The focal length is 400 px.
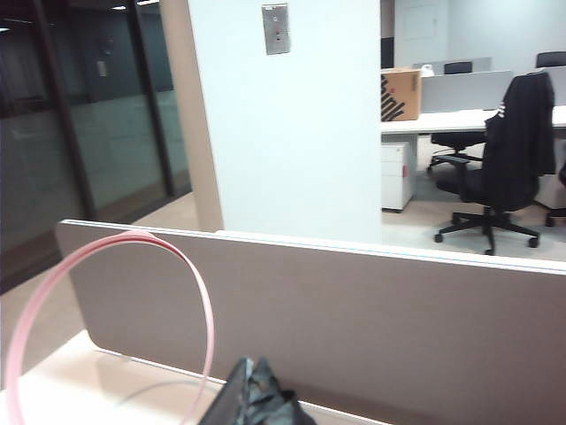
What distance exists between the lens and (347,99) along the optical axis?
221.8 centimetres

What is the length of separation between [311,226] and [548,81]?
1.69 metres

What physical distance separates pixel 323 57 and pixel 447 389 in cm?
183.1

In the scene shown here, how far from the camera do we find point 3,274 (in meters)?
2.85

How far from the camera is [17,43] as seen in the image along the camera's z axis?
9.802ft

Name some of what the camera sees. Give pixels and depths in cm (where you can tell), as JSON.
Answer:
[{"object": "ring lid", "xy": [209, 310]}, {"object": "grey partition panel", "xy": [370, 328], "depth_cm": 63.1}]

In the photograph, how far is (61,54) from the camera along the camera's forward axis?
10.660 feet

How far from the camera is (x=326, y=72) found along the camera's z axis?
213.1 cm

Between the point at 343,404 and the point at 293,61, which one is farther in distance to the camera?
the point at 293,61

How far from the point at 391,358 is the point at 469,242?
8.474 ft

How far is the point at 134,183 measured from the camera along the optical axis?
396.0 cm

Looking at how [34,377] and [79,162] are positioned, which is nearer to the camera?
[34,377]

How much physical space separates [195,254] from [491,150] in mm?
2380

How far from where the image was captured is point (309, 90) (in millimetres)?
2129

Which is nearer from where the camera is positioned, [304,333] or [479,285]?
[479,285]

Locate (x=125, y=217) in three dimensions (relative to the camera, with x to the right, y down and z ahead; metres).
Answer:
(-1.543, 0.058, 3.822)

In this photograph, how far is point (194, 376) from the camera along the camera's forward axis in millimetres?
863

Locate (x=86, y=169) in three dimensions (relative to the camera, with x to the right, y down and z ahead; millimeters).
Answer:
(-1726, -356, 3455)
